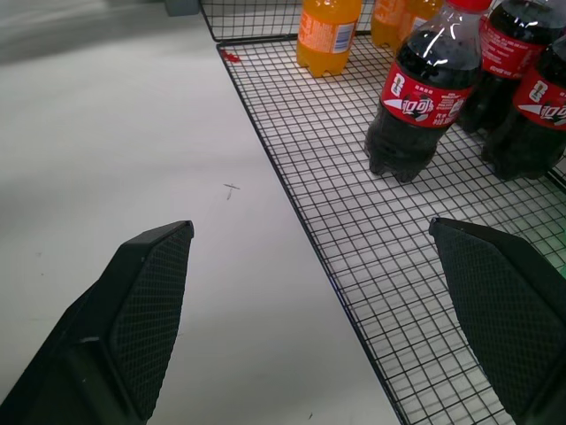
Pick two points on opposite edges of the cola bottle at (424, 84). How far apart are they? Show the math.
Physical span ~ 5.8 cm
Opposite edges: (389, 71), (465, 100)
Apparent span = sqrt((465 - 389)**2 + (100 - 71)**2) = 81 px
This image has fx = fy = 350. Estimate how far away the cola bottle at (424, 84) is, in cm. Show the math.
Distance = focal length * physical span / apparent span = 350 * 5.8 / 81 = 25.1 cm
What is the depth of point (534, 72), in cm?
26.5
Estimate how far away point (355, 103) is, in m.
0.379
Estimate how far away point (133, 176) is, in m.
0.281
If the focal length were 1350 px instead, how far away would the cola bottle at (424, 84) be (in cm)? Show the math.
Distance = focal length * physical span / apparent span = 1350 * 5.8 / 81 = 96.7 cm
